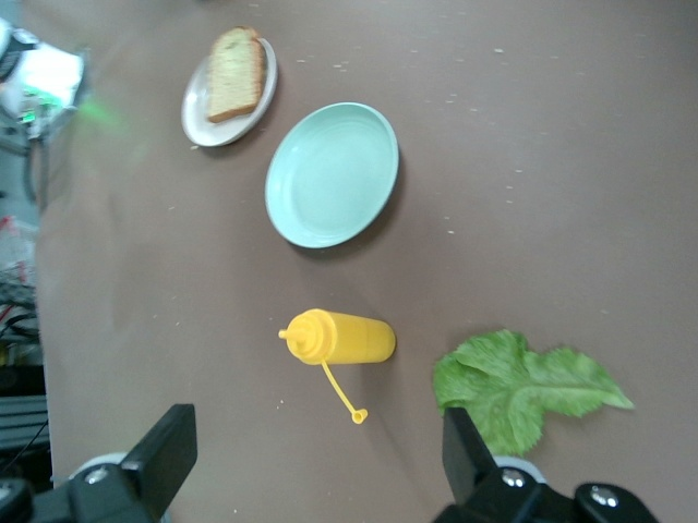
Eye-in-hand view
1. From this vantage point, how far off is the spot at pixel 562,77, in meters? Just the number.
0.447
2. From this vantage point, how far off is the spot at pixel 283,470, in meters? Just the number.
0.512
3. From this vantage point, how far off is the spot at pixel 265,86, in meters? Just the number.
0.663
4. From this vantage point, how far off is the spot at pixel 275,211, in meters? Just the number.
0.581
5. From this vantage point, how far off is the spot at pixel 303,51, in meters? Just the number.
0.654
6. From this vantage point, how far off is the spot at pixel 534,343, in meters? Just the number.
0.406
